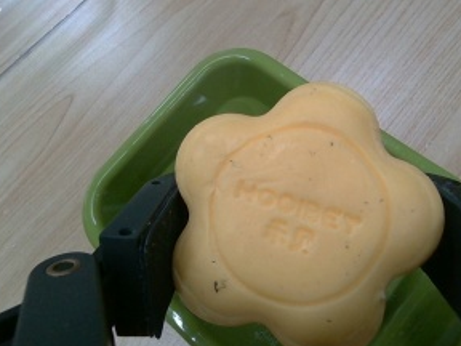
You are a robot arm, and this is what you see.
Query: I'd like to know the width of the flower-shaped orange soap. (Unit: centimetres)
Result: 4.9
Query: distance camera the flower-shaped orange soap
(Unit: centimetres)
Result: 6.3
